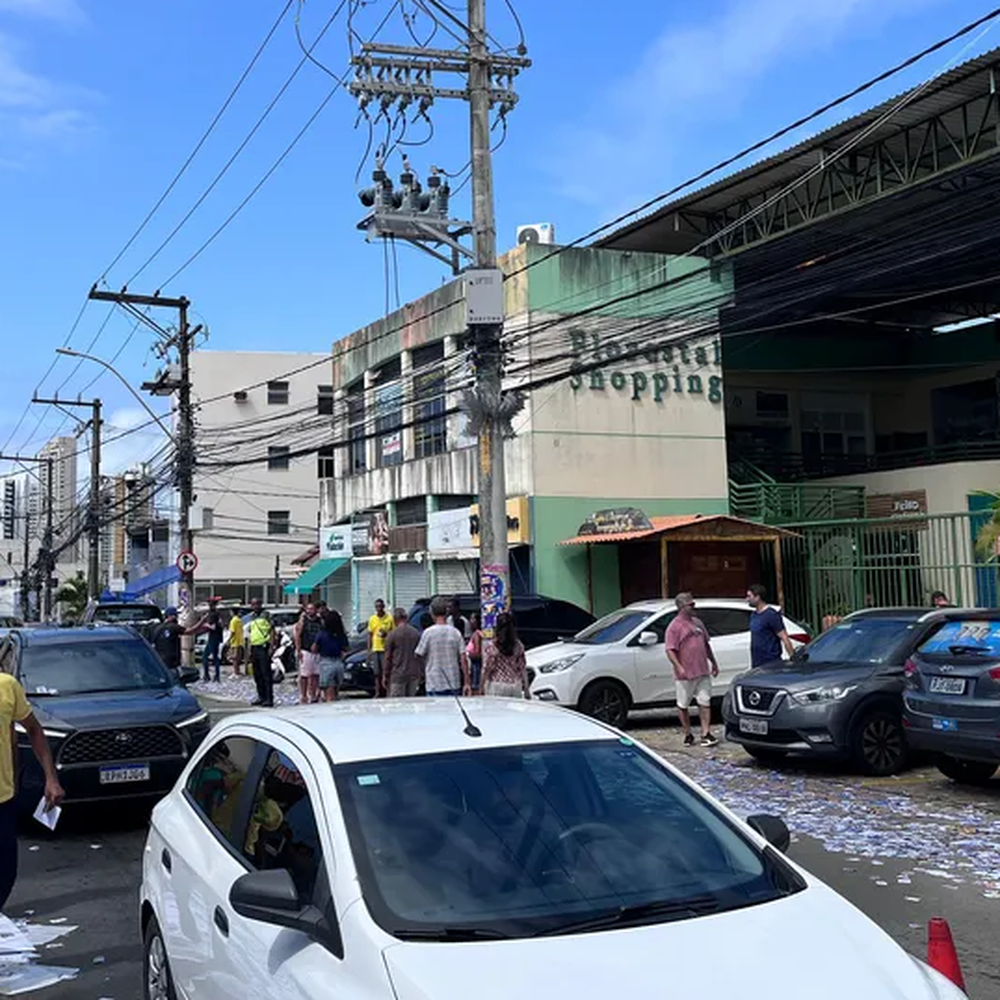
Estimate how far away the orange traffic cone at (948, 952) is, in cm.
458.6
